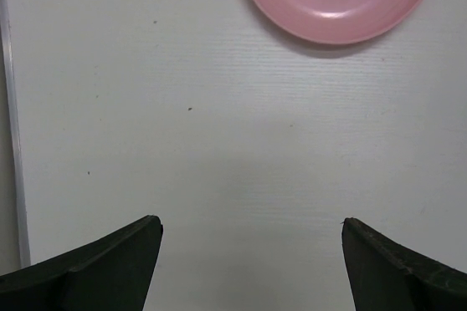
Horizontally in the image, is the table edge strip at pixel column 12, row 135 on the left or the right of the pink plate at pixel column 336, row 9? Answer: left
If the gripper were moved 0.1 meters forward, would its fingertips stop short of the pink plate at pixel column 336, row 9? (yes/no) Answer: yes
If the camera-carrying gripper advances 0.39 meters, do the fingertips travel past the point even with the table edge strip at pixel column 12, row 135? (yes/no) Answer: yes
